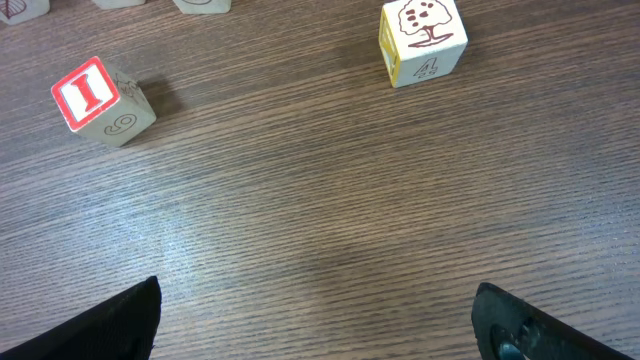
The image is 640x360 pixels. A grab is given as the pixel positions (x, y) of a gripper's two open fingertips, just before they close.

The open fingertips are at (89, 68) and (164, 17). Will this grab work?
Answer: No

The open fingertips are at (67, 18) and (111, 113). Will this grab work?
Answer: No

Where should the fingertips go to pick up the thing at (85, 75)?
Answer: [[110, 166], [135, 59]]

